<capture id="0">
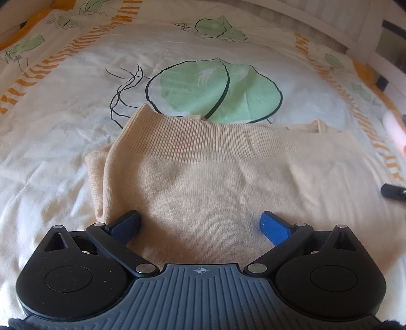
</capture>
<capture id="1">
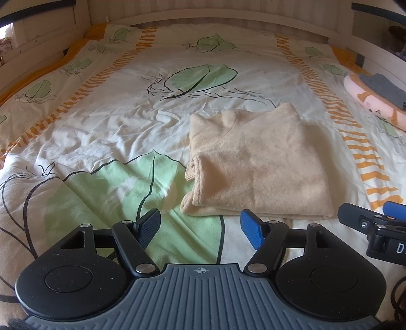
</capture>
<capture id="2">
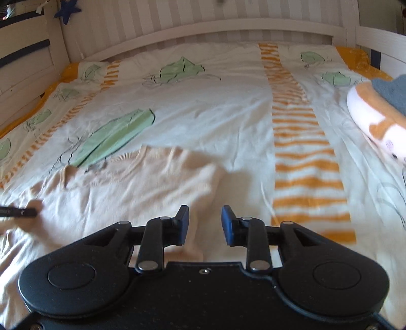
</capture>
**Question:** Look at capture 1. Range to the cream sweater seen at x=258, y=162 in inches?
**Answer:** 8.9 inches from the camera.

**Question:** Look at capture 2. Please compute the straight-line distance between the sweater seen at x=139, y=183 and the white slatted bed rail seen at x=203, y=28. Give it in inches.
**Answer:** Around 36.8 inches.

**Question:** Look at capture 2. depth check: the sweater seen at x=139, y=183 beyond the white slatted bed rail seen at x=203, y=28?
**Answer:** No

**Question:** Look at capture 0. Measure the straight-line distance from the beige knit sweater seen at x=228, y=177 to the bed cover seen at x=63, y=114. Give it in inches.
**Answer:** Estimated: 9.0 inches.

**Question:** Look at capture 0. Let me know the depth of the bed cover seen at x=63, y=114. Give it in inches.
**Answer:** I'd estimate 7.8 inches.

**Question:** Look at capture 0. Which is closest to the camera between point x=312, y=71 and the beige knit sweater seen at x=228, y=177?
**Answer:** The beige knit sweater seen at x=228, y=177 is nearer the lens.

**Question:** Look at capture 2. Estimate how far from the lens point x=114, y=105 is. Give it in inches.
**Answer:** Estimated at 23.5 inches.

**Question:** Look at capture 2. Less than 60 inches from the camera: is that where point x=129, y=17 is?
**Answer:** Yes

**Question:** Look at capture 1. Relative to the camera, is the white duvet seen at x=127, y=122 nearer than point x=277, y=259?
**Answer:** No

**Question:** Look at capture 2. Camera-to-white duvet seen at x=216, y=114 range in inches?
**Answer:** 15.1 inches or so.

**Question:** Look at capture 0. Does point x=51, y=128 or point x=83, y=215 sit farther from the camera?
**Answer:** Point x=51, y=128, I'd say.

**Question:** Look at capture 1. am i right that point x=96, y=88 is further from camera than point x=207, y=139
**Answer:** Yes

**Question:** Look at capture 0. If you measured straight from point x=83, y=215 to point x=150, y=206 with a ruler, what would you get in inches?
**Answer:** It comes to 2.3 inches.

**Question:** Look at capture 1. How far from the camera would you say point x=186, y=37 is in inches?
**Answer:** 35.5 inches or so.

